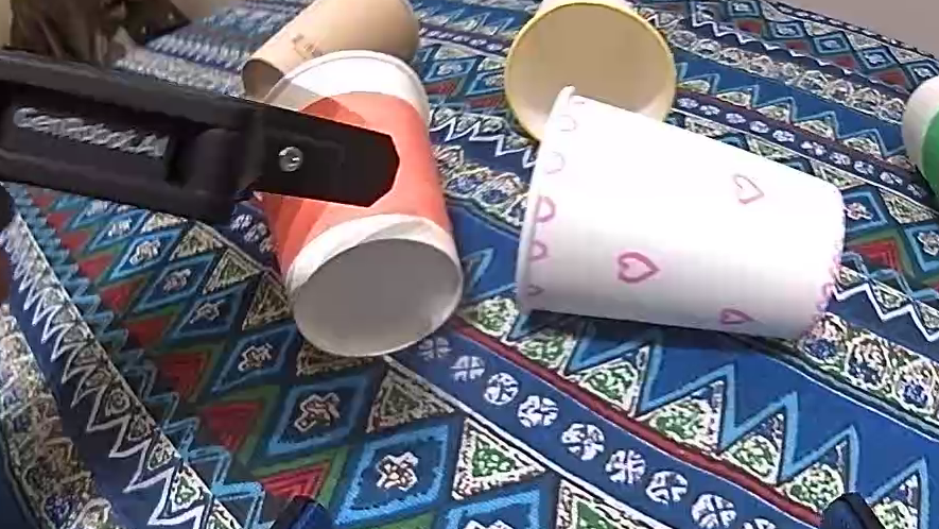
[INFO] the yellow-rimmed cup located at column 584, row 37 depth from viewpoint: 26.1 cm
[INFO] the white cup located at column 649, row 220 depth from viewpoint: 17.6 cm
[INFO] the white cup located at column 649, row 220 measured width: 5.7 cm
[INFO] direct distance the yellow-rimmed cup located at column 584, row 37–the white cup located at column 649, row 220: 12.8 cm
